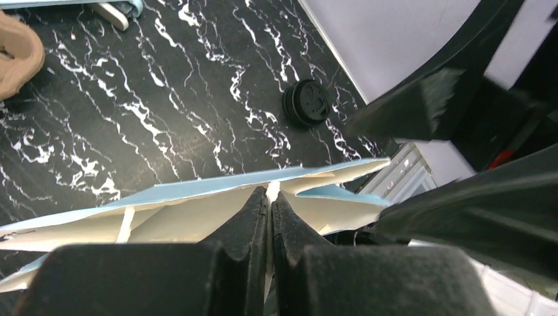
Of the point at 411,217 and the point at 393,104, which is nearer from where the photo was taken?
the point at 411,217

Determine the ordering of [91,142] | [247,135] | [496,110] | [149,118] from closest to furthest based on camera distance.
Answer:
[496,110] → [91,142] → [149,118] → [247,135]

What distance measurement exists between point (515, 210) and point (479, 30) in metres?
0.107

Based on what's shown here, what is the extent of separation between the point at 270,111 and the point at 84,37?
300mm

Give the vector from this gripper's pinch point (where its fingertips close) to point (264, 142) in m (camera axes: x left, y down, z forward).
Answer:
(0.014, -0.049, 0.347)

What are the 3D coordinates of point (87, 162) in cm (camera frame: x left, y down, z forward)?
(25.0, 0.2, 37.9)

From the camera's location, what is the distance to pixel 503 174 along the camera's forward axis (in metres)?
0.110

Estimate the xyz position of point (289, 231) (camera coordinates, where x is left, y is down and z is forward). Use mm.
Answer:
(-5, 22, 88)

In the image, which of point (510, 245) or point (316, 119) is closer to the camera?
point (510, 245)

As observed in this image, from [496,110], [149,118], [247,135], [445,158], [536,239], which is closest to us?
[536,239]

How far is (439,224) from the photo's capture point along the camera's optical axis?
12.2 cm

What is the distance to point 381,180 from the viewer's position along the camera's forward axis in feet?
1.963

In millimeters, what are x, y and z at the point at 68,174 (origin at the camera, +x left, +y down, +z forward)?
(267, 18, 367)

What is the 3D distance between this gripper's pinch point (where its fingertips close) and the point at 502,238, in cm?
10.7

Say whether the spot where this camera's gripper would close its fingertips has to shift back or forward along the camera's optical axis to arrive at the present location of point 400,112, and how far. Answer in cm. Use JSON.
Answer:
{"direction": "forward", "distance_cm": 3.9}

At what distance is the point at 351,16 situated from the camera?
57.5 centimetres

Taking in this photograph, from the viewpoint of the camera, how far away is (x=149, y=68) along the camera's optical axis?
43.6 cm

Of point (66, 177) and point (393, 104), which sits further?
point (66, 177)

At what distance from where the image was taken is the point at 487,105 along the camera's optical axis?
0.174m

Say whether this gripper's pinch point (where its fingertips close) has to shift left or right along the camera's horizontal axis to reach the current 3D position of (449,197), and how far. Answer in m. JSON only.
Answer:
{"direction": "right", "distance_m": 0.073}

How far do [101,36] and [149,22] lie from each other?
0.075 metres

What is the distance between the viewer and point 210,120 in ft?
1.517

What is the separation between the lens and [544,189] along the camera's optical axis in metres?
0.107

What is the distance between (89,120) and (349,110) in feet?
1.522

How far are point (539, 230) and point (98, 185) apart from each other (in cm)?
43.3

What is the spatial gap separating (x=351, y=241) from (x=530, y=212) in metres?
0.360

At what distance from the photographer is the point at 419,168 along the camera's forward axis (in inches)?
25.55
